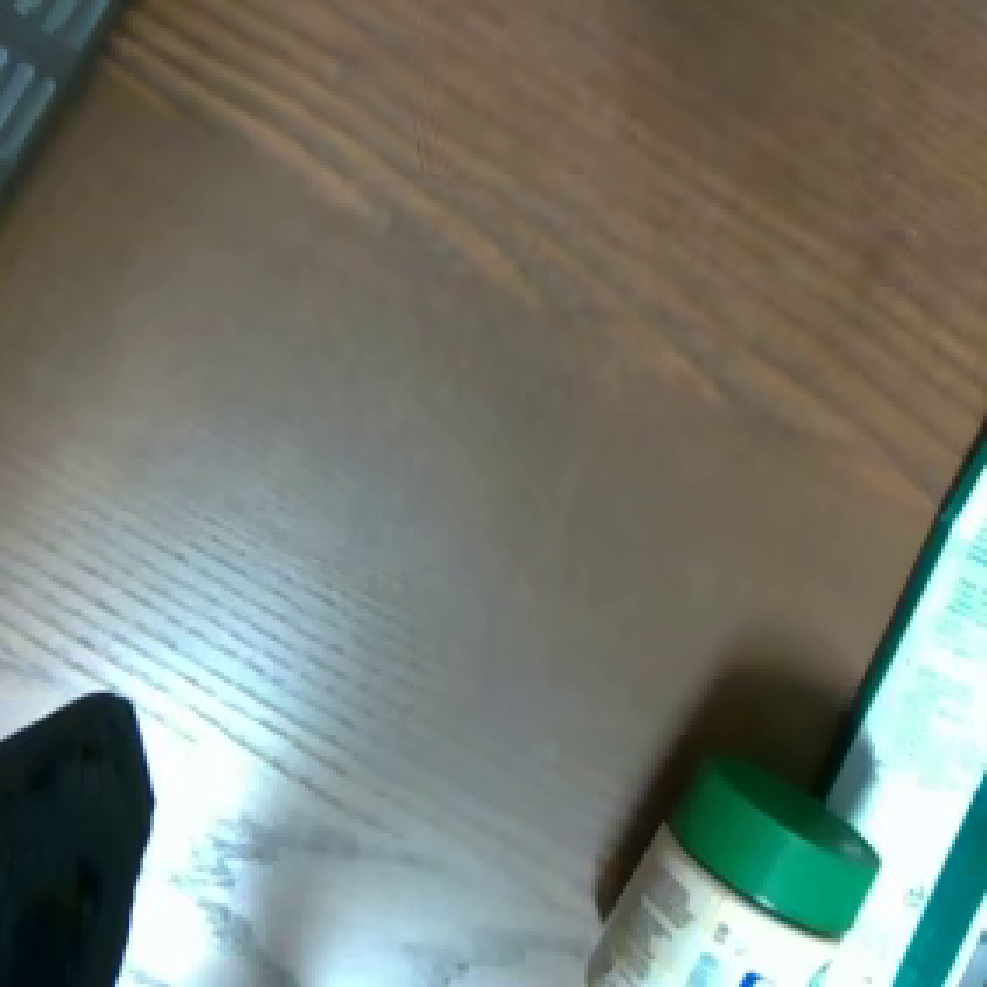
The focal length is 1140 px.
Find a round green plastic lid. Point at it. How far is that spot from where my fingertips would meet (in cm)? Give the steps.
Where the fingertips would meet: pixel (632, 760), depth ~ 9.5 cm
Round green plastic lid: pixel (757, 831), depth ~ 34.1 cm
Forward = object depth - fingertip depth = 34.1 - 9.5 = 24.6 cm
Right of the fingertips ~ 3.5 cm
Down from the fingertips ~ 10.9 cm
Distance = sqrt(forward**2 + right**2 + down**2) = sqrt(24.6**2 + 3.5**2 + 10.9**2) = 27.1 cm
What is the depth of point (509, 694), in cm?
39.0
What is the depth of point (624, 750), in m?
0.396
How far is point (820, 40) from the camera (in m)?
0.406
